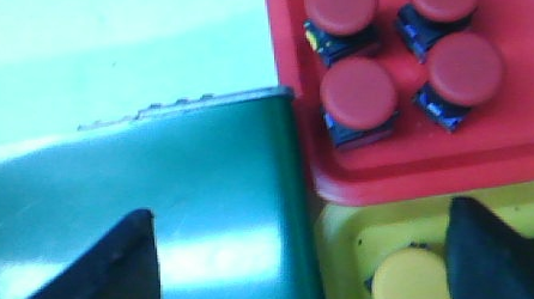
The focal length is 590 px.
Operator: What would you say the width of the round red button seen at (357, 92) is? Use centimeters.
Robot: 3.7
